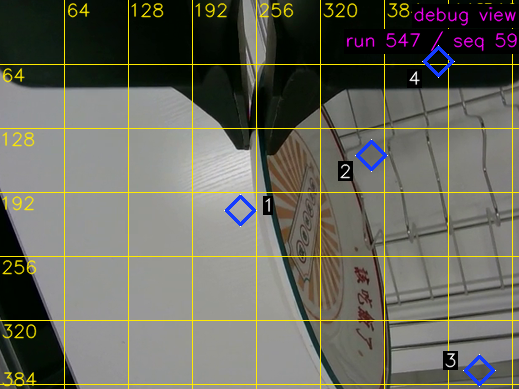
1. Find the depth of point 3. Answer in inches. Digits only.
13.5
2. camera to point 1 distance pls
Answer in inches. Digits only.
14.5
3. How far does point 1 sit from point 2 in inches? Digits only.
5.8
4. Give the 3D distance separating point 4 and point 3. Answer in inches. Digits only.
16.6
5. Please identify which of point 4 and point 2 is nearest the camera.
point 4
